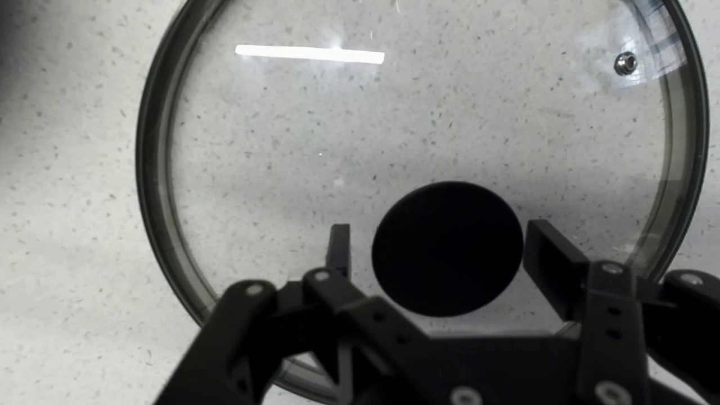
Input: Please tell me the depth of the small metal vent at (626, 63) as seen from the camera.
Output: It's roughly 20.2 cm from the lens.
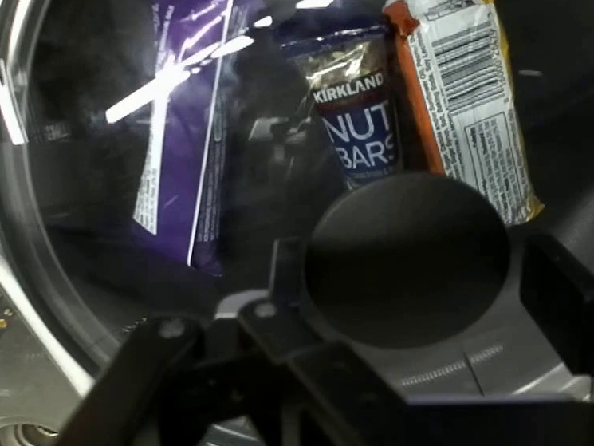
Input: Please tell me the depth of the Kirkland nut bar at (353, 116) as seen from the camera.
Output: It's roughly 23.9 cm from the lens.
